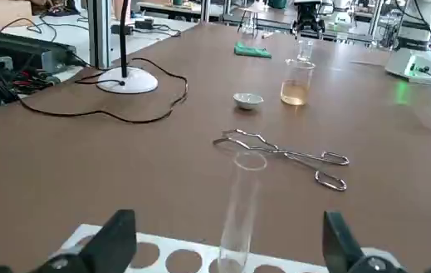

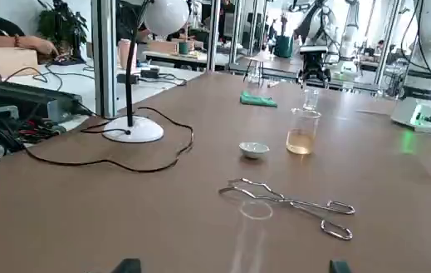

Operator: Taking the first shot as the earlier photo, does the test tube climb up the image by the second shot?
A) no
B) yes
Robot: A
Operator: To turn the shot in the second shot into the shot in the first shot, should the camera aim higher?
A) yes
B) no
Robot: B
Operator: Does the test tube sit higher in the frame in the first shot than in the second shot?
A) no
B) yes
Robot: B
